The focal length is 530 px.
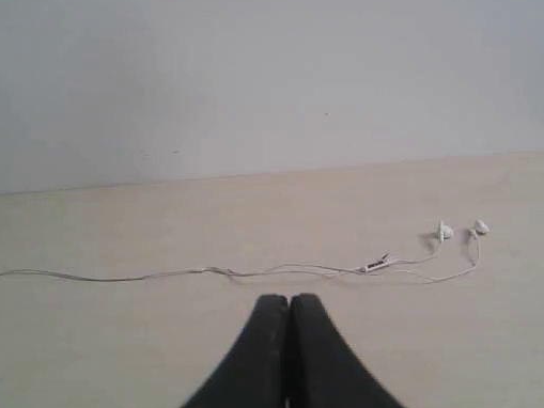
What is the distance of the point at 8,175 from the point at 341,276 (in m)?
0.501

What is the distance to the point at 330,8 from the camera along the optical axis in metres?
0.628

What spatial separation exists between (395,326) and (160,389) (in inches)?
7.56

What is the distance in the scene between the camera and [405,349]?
16.32 inches

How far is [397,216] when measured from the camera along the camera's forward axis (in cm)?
59.9

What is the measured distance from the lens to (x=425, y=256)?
1.714 ft

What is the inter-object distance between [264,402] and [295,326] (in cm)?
2.6

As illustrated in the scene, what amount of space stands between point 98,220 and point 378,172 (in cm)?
36.4

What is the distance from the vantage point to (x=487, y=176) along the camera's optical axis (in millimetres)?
670

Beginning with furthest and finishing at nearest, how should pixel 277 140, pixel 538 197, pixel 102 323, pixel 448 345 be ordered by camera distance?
pixel 277 140 → pixel 538 197 → pixel 102 323 → pixel 448 345

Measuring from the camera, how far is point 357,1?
0.625 meters

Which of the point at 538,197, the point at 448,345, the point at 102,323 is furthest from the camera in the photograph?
the point at 538,197

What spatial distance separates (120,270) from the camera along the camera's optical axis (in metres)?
0.545

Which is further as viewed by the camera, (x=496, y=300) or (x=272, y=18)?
(x=272, y=18)

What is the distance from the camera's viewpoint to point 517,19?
63.9cm

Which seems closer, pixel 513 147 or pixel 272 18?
pixel 272 18

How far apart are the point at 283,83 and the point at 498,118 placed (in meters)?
0.295

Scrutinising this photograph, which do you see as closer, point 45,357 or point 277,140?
point 45,357

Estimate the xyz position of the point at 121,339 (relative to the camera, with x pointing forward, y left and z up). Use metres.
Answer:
(0.453, 0.126, -0.113)

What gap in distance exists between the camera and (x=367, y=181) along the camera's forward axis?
68.7 cm

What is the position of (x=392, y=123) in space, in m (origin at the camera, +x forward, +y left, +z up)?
(0.707, -0.164, 0.109)

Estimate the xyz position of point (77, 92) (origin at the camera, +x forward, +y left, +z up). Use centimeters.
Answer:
(67.9, 24.8, 14.3)

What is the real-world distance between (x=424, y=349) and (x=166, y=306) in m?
0.229
